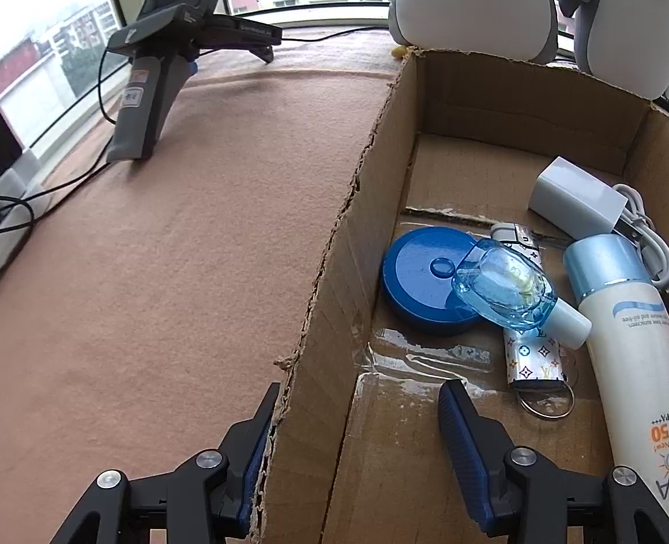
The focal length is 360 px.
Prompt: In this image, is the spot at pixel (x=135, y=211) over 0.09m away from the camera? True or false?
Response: true

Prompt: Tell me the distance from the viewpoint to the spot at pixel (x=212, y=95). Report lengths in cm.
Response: 30.4cm

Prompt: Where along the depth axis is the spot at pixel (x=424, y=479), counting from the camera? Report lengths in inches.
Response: 4.1in

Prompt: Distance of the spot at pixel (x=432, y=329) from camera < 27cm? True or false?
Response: true

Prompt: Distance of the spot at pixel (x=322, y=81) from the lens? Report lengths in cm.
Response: 28.5cm

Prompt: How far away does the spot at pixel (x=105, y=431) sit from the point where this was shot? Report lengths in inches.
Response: 5.2in

